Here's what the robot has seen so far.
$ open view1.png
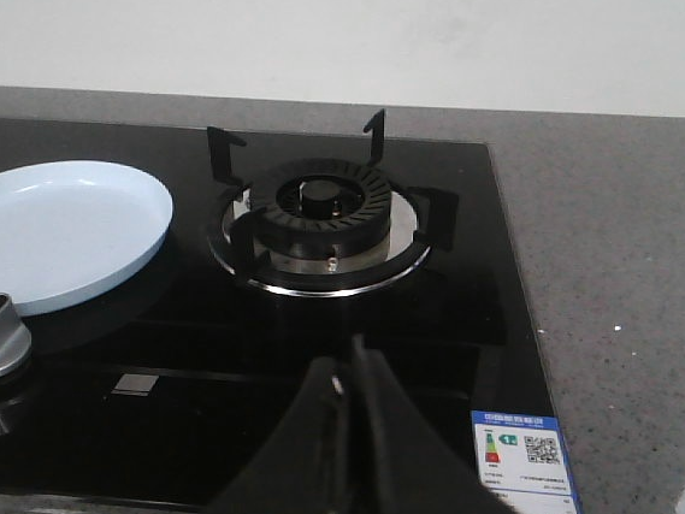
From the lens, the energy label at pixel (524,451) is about 30.9 cm away.
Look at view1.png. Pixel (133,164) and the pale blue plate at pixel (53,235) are 13.5 cm apart.
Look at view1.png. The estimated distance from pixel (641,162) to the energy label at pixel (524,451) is 39.4 cm.
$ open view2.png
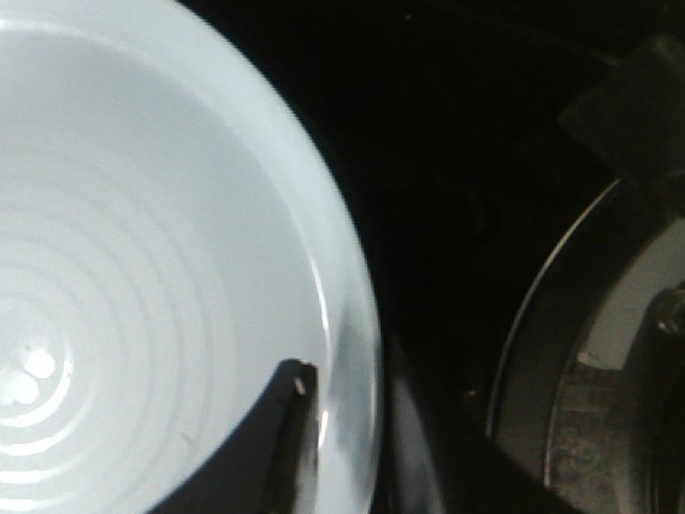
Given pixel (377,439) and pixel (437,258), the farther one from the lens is pixel (437,258).
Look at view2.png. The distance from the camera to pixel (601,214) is 12.4 cm.
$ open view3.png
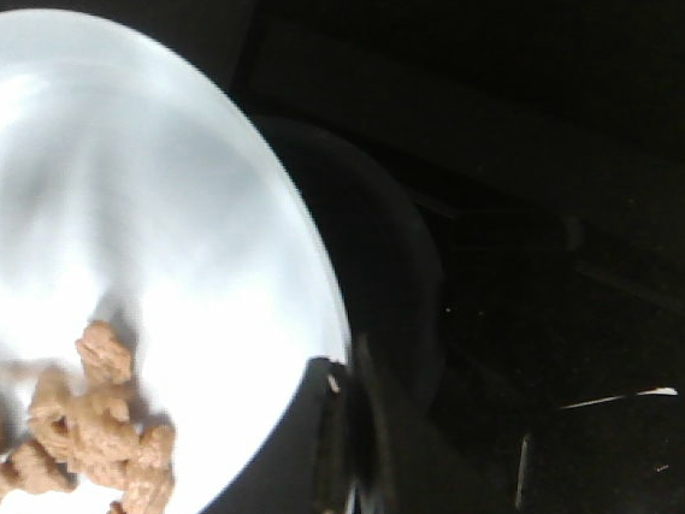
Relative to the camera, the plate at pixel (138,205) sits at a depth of 15.4 cm.
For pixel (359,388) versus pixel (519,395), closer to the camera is pixel (359,388).
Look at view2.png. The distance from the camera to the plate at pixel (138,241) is 13.7 cm.
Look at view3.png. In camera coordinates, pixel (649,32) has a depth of 16.8 cm.
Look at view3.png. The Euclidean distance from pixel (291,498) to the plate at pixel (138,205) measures 10.4 cm.
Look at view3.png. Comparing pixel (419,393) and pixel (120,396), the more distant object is pixel (419,393).
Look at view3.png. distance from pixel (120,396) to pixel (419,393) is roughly 8.9 cm
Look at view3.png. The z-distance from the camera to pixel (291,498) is 7.0 cm.
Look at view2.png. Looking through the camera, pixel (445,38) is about 13.7 cm away.
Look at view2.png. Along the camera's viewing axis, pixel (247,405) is 13.2 cm out.
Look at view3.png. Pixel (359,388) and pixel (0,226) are 12.8 cm apart.
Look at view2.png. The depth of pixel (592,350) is 12.6 cm.
